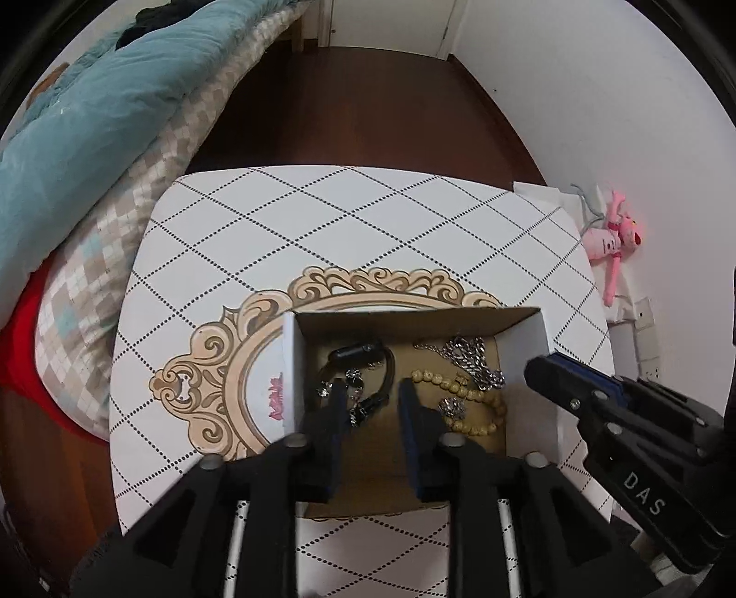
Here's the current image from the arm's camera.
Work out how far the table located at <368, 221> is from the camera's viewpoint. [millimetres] 270
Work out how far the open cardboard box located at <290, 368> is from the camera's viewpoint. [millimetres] 146
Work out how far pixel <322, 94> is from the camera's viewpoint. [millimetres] 1033
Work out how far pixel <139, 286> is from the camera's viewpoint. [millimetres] 215
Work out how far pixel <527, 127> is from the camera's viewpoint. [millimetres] 920
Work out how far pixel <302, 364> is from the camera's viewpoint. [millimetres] 189
